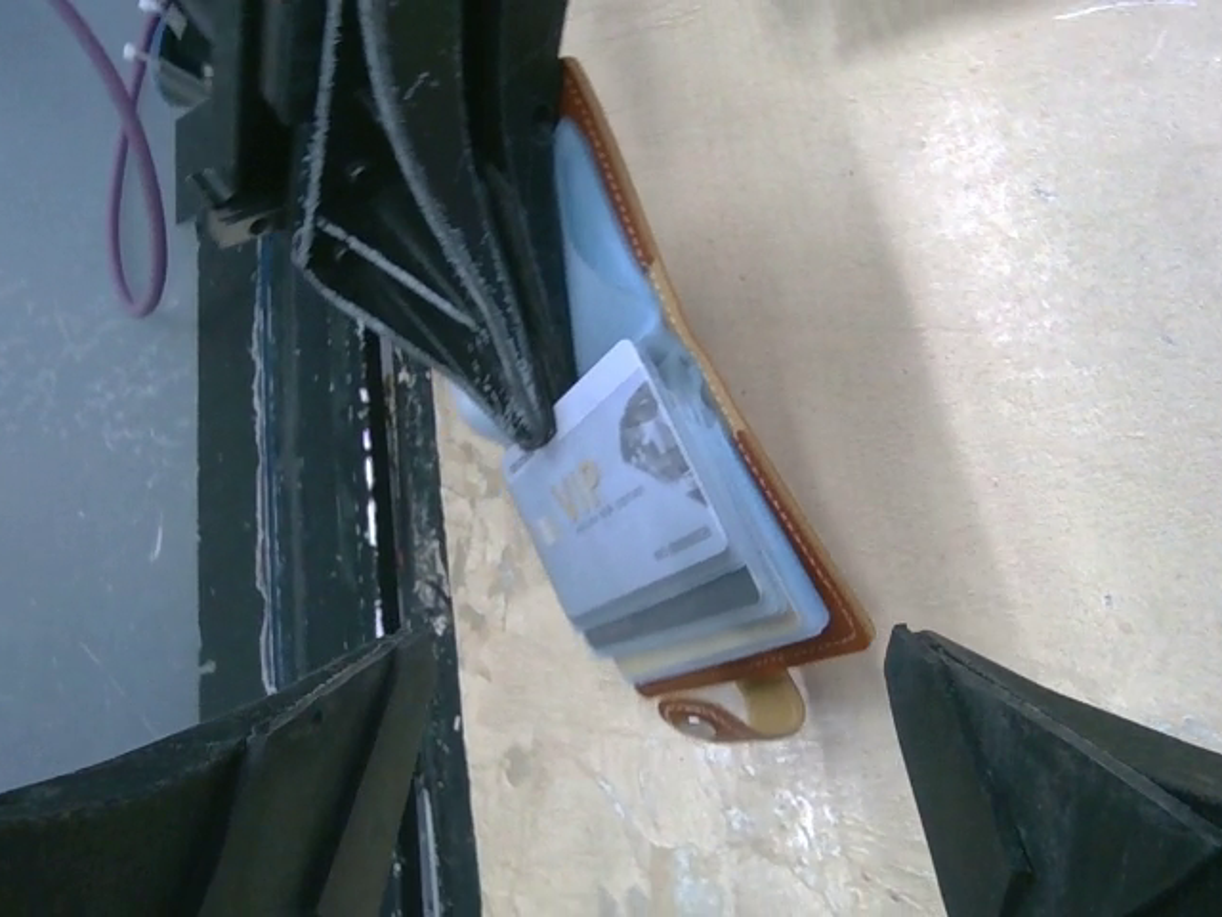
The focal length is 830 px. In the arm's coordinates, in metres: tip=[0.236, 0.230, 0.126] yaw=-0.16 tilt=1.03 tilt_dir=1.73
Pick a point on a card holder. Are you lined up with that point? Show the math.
Card holder: at (736, 702)
Spot straight below the gripper: (751, 609)
Offset right in the picture: about -0.011 m
Offset up in the picture: about -0.024 m
Picture right, in the arm's axes = (cos(yaw), sin(yaw)) = (cos(-0.16), sin(-0.16)) = (0.987, -0.159)
Picture up, in the arm's axes = (-sin(yaw), cos(yaw)) = (0.159, 0.987)
Move = offset right * picture right + offset up * picture up = -0.011 * (0.987, -0.159) + (-0.024) * (0.159, 0.987) = (-0.015, -0.022) m
New position = tip + move = (0.236, 0.230) + (-0.015, -0.022) = (0.221, 0.208) m
Distance to move = sqrt((-0.015)^2 + (-0.022)^2) = 0.027 m
Lined up (within 0.02 m)? 0.027 >= 0.02, so no
